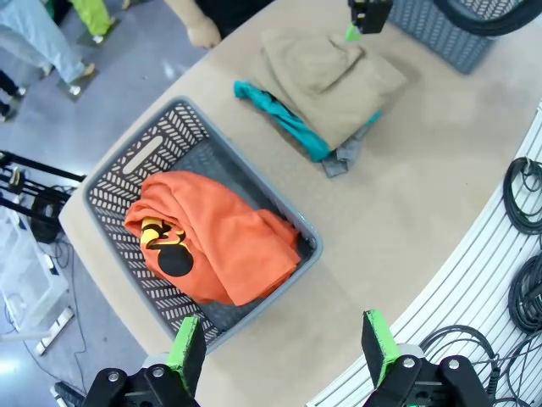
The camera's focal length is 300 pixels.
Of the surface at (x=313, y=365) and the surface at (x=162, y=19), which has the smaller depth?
surface at (x=313, y=365)

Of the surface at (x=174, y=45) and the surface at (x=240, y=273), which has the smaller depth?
surface at (x=240, y=273)

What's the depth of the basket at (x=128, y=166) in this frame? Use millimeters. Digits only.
442

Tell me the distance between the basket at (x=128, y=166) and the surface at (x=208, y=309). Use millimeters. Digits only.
263

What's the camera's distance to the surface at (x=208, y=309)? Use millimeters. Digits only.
477

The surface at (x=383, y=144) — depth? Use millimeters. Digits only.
485

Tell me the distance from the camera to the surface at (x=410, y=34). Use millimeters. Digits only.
508

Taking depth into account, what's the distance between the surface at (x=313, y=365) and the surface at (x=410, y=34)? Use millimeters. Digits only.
650

